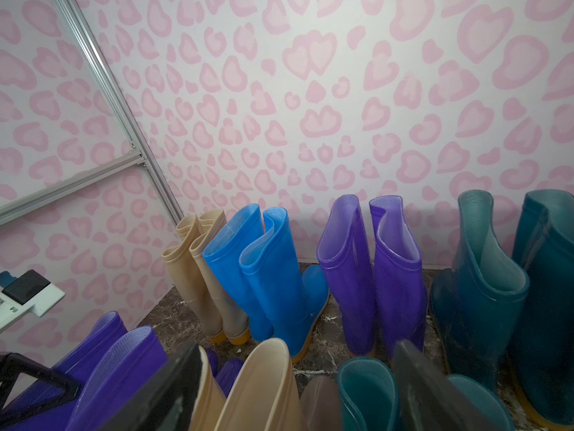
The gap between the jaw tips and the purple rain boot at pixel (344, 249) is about 24 centimeters.
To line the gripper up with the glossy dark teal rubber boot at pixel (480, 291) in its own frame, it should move 18 centimeters right and 8 centimeters down.
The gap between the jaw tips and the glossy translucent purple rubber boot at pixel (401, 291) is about 27 centimeters.
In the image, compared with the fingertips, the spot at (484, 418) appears lower.
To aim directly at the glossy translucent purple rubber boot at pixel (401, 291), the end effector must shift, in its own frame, down.
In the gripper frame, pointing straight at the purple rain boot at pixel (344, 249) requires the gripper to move down.
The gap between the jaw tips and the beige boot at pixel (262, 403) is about 17 centimeters.
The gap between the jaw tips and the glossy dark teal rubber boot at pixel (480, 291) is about 23 centimeters.
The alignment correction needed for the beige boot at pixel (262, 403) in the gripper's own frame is 3 centimeters left and 15 centimeters down.
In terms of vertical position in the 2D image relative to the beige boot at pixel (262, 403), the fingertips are further up.
